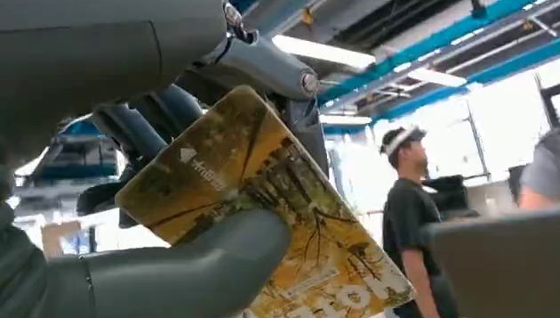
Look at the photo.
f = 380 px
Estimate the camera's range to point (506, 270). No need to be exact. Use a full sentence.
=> From the lens, point (506, 270) is about 17 centimetres away.
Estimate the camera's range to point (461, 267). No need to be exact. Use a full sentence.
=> From the lens, point (461, 267) is about 19 centimetres away.
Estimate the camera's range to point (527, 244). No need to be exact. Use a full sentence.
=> From the lens, point (527, 244) is about 16 centimetres away.
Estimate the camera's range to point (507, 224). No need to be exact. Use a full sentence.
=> From the lens, point (507, 224) is about 17 centimetres away.
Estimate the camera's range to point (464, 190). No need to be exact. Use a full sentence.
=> From the lens, point (464, 190) is about 276 centimetres away.
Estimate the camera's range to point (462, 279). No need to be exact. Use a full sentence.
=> From the lens, point (462, 279) is about 19 centimetres away.
